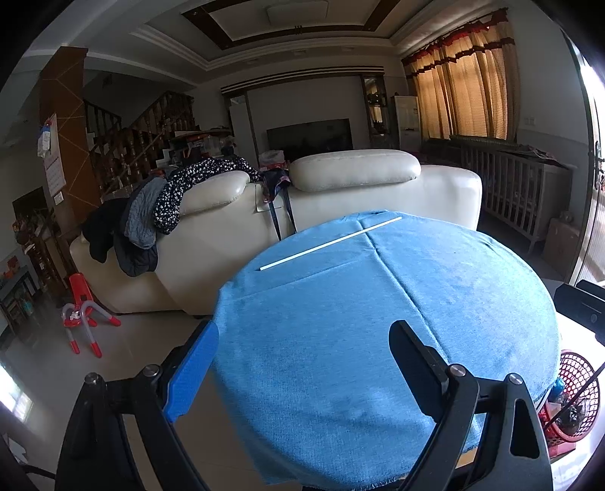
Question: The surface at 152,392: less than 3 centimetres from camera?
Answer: No.

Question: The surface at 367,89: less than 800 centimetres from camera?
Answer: Yes.

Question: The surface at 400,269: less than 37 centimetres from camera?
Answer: No.

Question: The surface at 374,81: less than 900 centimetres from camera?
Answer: Yes.

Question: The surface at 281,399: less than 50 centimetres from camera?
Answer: Yes.

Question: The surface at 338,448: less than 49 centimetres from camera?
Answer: Yes.

